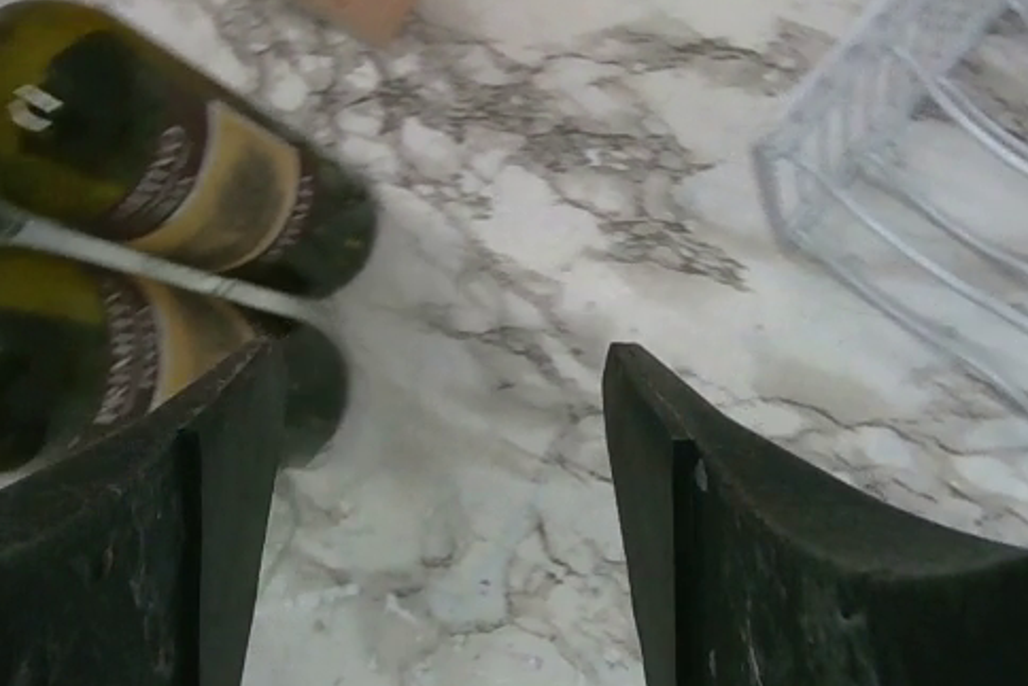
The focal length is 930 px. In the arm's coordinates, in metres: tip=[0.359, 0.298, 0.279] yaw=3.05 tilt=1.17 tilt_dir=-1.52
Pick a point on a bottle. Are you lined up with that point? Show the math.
Bottle: pixel (109, 141)
Where the gripper would land if lowered straight down: (671, 445)
Error right in the image ≈ -0.144 m
Error up in the image ≈ 0.087 m
Image right, in the arm's axes = (cos(yaw), sin(yaw)) = (cos(3.05), sin(3.05)) = (-0.996, 0.091)
Image up, in the arm's axes = (-sin(yaw), cos(yaw)) = (-0.091, -0.996)
Move = error right × image right + error up × image up = -0.144 × (-0.996, 0.091) + 0.087 × (-0.091, -0.996) = (0.136, -0.100) m
Goal = tip + move = (0.359, 0.298) + (0.136, -0.100) = (0.495, 0.198) m
Distance to move = √(0.136² + (-0.100)²) = 0.169 m
Lined up (within 0.02 m)? 0.169 ≥ 0.02, so no
